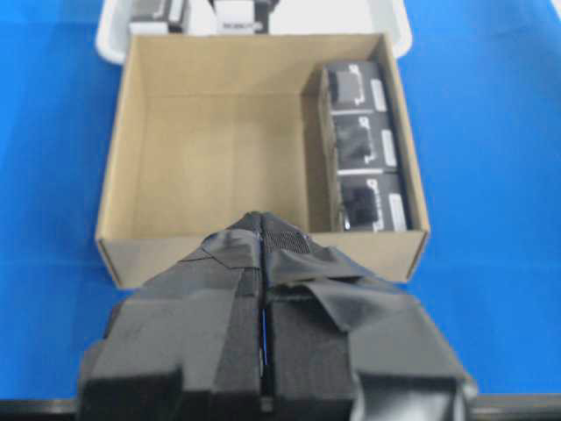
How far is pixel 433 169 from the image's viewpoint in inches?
19.07

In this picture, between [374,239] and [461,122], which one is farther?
[461,122]

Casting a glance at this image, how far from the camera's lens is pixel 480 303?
0.414 meters

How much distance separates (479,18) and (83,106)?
1.390 feet

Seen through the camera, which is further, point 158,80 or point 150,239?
point 158,80

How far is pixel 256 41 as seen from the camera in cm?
48.1

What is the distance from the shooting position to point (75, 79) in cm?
53.8

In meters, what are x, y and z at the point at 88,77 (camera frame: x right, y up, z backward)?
(-0.176, 0.126, -0.540)

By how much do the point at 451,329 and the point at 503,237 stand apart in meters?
0.096

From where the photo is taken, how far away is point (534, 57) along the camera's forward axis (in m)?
0.569

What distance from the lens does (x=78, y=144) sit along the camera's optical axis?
1.618 feet

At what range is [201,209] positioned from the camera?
45.4 cm

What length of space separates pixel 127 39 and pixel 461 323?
1.331 ft

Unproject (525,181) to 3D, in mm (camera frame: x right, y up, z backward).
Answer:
(220, 22, -479)

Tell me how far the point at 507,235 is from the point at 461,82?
0.175 meters

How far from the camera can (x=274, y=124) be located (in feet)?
1.667

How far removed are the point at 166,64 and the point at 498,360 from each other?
36.1 centimetres

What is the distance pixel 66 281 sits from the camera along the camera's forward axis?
1.370ft

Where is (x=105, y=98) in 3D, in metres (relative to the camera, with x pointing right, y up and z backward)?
(-0.155, 0.102, -0.525)

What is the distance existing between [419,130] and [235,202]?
0.608ft
